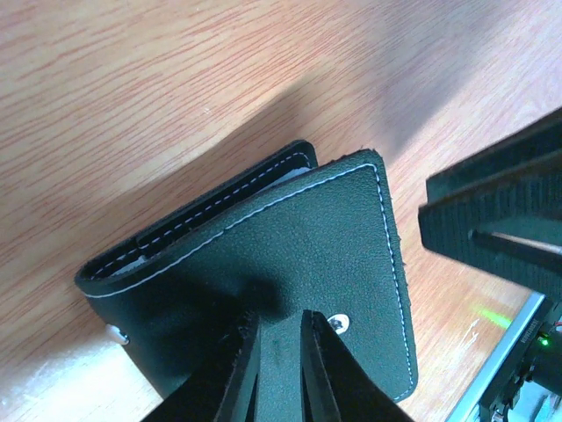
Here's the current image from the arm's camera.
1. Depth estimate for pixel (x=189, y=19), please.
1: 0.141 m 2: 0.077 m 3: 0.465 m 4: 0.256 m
2
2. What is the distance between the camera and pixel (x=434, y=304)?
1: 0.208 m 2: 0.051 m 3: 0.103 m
1
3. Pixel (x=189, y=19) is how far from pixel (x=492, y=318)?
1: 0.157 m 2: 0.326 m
2
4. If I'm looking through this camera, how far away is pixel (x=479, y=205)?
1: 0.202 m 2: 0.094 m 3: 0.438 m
2
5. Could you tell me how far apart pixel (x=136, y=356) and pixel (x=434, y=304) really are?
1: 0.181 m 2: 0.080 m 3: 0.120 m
1
